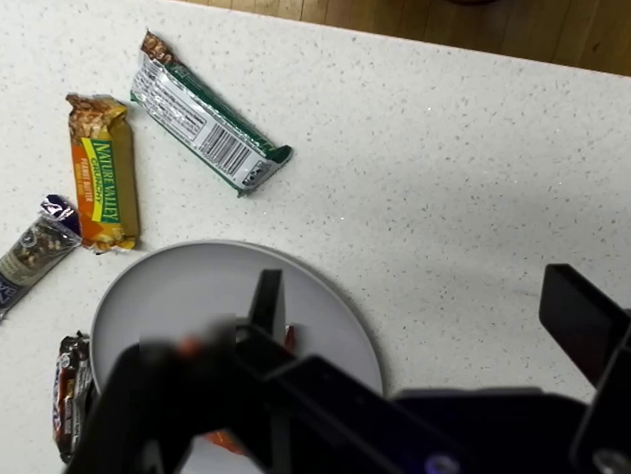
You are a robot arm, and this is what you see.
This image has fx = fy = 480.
The estimated depth of point (522, 72) from the camera is 31.1 cm.
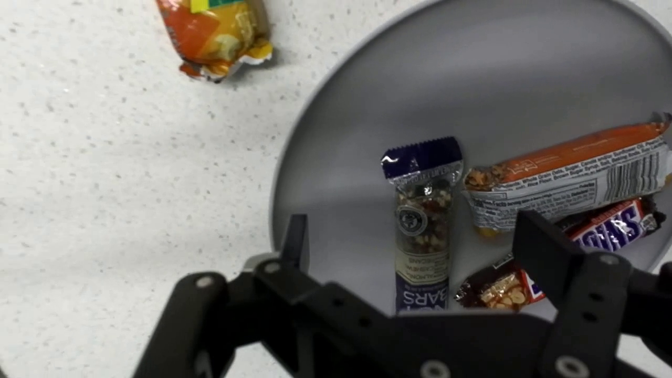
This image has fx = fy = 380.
The estimated depth of point (472, 340) from the camera is 8.5 cm.
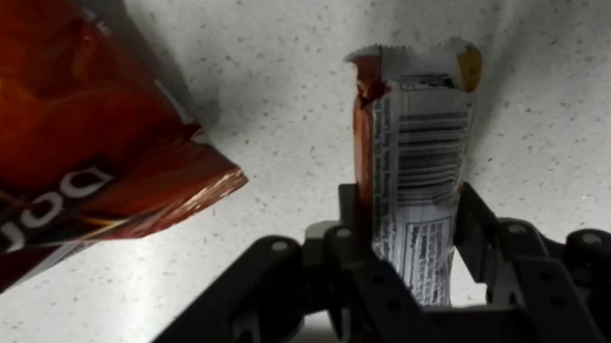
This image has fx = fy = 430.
The estimated depth of point (174, 145) from the camera is 18.0 cm.
